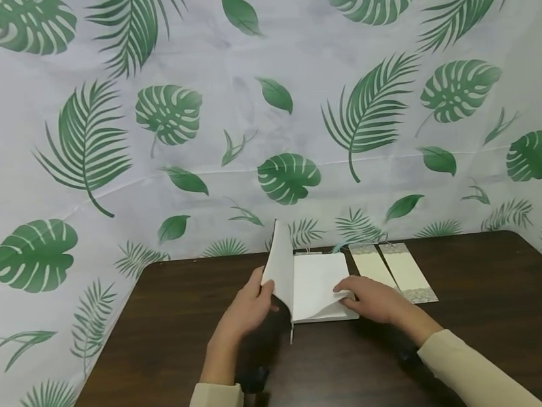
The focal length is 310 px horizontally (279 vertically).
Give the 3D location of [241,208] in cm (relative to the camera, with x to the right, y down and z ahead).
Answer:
(-7.3, 1.4, 78.9)

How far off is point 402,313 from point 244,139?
1.601 ft

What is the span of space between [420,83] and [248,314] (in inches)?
23.04

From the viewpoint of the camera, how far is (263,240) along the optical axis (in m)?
0.83

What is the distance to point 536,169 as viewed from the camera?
0.71 meters

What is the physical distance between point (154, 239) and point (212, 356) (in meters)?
0.45

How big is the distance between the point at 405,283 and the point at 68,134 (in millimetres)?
760

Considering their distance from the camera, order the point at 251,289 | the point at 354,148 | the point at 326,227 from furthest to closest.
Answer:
the point at 326,227 > the point at 354,148 > the point at 251,289

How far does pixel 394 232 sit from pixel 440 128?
12.68 inches

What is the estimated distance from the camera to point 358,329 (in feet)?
1.97

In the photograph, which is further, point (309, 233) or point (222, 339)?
point (309, 233)

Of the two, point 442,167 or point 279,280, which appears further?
point 442,167

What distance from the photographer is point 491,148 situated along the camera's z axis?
2.263 ft

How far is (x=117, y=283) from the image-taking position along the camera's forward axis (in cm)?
75.7

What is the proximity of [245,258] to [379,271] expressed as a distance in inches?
14.30

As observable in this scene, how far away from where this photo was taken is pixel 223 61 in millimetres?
607

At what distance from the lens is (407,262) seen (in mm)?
747

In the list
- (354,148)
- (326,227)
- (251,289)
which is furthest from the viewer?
(326,227)

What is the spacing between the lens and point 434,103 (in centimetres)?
63.3

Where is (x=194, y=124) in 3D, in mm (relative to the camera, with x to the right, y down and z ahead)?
(-159, -183, 683)

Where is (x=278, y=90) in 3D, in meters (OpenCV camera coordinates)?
(0.016, -0.249, 0.632)

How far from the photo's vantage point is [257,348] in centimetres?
59.2

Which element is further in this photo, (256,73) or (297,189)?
(297,189)
